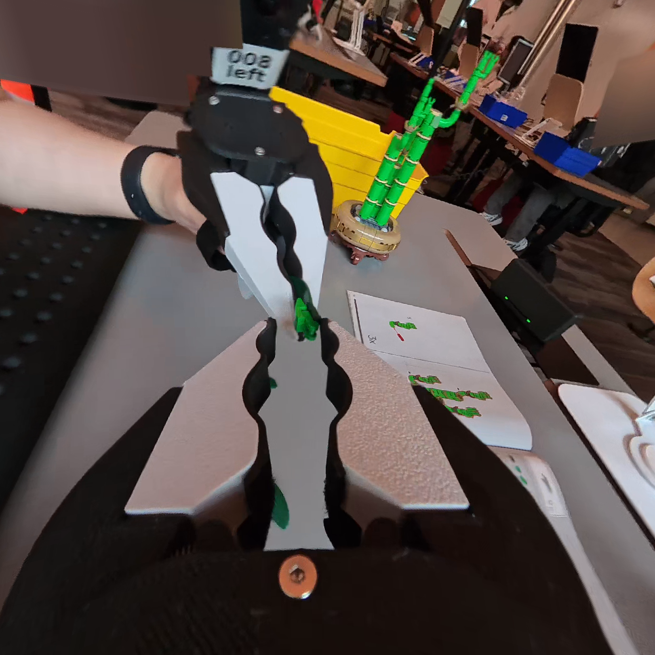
[INFO] true distance the spot at pixel (180, 205) to the spot at pixel (436, 462): 25.3 cm
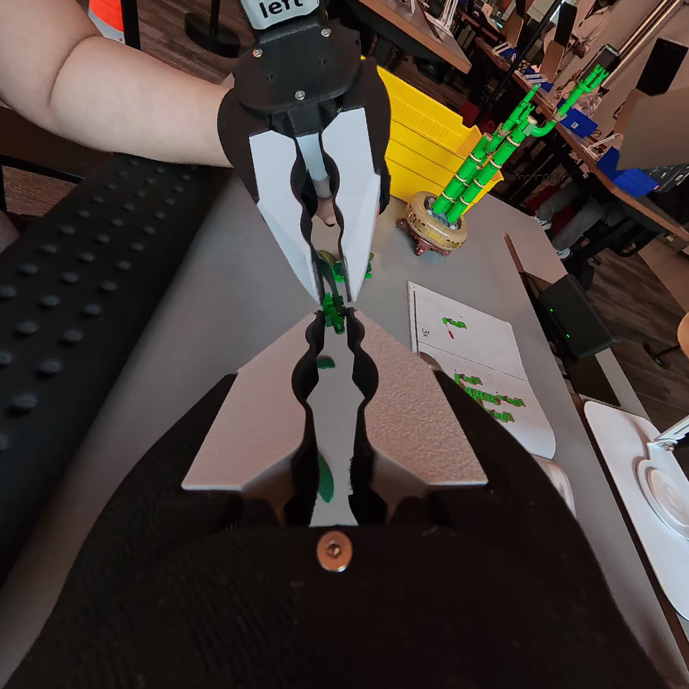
[INFO] true distance the spot at pixel (478, 284) to the spot at pixel (661, 355): 325.6 cm
